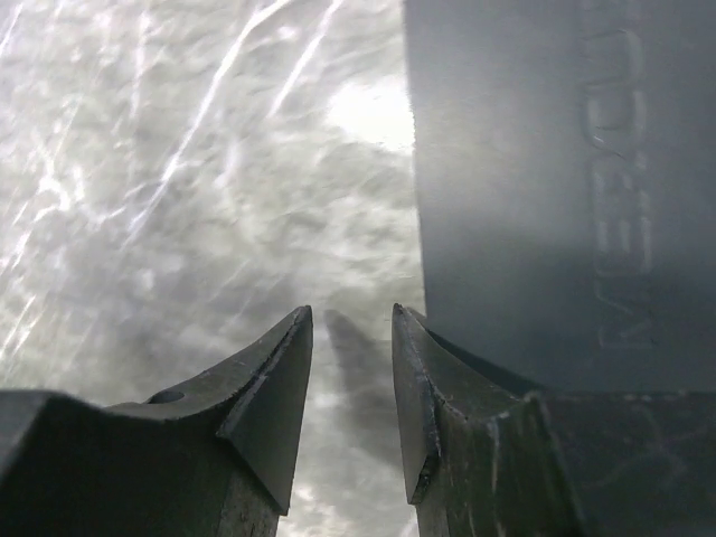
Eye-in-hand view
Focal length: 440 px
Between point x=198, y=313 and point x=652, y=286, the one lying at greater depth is point x=198, y=313.
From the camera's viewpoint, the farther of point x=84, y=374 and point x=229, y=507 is point x=84, y=374.
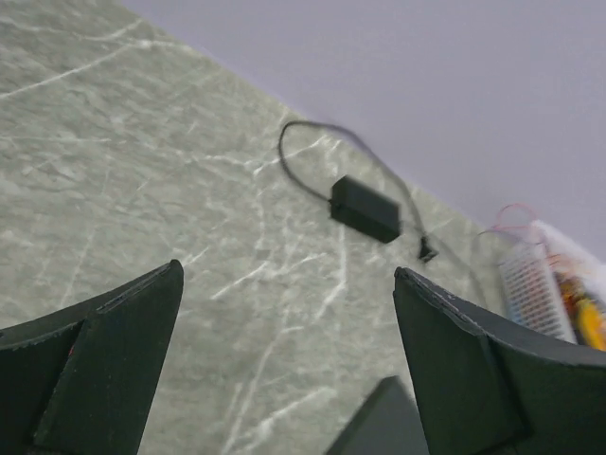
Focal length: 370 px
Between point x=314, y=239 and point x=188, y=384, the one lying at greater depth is point x=314, y=239.
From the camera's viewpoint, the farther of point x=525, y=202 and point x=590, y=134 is point x=525, y=202.
